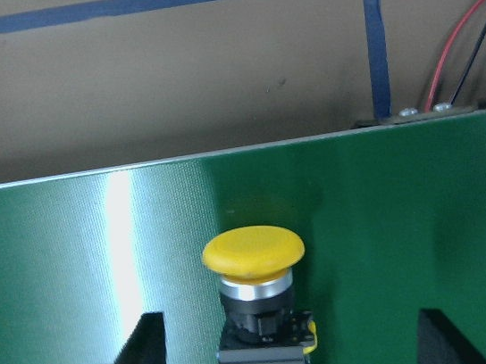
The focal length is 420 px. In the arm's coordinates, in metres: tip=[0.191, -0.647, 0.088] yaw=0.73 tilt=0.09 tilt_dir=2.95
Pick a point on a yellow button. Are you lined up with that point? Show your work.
Yellow button: pixel (254, 264)
Where the gripper would land: (288, 317)
Gap right in the image ≈ -0.013 m
Gap up in the image ≈ 0.023 m
Image right, in the arm's axes = (cos(yaw), sin(yaw)) = (cos(0.73), sin(0.73)) = (0.745, 0.667)
Image up, in the arm's axes = (-sin(yaw), cos(yaw)) = (-0.667, 0.745)
Move = gap right × image right + gap up × image up = -0.013 × (0.745, 0.667) + 0.023 × (-0.667, 0.745) = (-0.025, 0.008) m
New position = tip + move = (0.191, -0.647) + (-0.025, 0.008) = (0.166, -0.639) m
Length of the move = √((-0.025)² + 0.008²) = 0.026 m
Lined up (within 0.02 m)? 0.026 ≥ 0.02, so no
